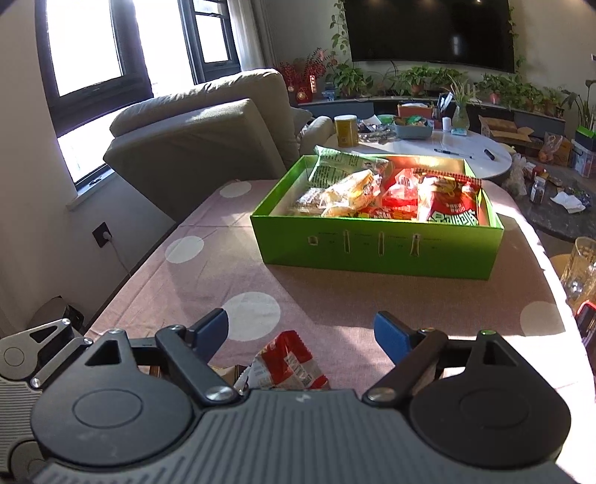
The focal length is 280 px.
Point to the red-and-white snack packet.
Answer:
(287, 361)

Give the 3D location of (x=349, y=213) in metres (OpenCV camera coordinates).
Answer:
(0.056, -0.038, 0.310)

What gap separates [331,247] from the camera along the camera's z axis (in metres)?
0.30

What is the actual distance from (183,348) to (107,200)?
49.13 inches

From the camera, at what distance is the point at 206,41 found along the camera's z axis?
1.65m

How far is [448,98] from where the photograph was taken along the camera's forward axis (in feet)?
3.42

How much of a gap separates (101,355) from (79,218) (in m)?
1.16

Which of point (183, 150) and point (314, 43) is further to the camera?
point (314, 43)

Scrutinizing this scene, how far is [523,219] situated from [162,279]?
1.769ft

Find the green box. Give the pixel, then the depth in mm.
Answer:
(376,246), 278 mm

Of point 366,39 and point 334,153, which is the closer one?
point 334,153

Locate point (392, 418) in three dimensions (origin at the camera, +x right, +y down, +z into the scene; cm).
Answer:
(1.9, 3.5, 4.7)

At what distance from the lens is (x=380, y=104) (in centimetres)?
209.7

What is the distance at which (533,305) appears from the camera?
8.32 inches

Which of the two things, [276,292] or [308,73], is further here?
[308,73]

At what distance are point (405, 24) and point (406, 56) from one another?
0.32 metres

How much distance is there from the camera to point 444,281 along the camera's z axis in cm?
27.0

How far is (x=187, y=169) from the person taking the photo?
71.5cm

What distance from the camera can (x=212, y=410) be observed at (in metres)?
0.05
